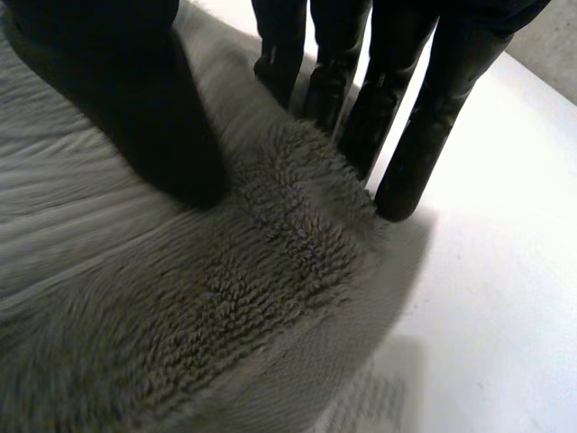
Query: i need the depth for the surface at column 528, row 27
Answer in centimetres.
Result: 50.9 cm or so.
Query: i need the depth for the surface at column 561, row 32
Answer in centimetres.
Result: 48.5 cm or so.
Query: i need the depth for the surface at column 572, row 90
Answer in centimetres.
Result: 49.3 cm or so.
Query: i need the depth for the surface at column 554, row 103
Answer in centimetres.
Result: 45.6 cm or so.
